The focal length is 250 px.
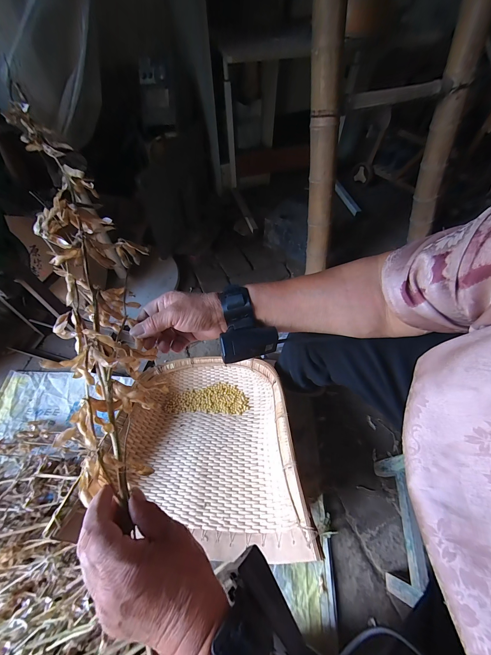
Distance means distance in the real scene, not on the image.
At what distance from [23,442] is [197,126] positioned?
1321 mm

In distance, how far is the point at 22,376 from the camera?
0.79 metres

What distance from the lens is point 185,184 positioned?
3.818 ft

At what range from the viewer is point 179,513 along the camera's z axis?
0.52 meters

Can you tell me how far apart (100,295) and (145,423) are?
1.534 ft

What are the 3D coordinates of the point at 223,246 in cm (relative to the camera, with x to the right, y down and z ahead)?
(-10.1, -36.1, 110.0)

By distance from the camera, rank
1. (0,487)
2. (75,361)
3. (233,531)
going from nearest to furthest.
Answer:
(75,361), (233,531), (0,487)

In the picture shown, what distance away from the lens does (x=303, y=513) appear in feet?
1.38

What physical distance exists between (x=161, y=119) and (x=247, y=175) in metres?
0.45

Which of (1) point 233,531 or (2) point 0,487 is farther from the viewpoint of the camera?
(2) point 0,487

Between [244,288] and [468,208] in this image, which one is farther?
[468,208]

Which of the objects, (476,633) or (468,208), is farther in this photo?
(468,208)

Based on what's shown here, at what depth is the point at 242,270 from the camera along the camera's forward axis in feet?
3.42

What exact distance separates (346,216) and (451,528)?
46.59 inches

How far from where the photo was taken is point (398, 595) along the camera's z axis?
0.49 metres

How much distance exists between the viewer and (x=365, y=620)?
20.10 inches

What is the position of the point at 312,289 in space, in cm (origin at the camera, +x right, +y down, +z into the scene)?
(7.9, -4.6, 30.0)

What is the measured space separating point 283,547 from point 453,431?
385mm

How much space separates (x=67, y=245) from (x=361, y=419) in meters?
0.77

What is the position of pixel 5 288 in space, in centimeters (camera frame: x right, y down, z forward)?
(-71.7, -11.9, 72.3)

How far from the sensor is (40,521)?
0.56 metres

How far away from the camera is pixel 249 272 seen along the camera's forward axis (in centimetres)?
104.4

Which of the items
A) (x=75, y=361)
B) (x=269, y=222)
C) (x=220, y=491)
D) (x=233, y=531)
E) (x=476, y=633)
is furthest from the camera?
(x=269, y=222)
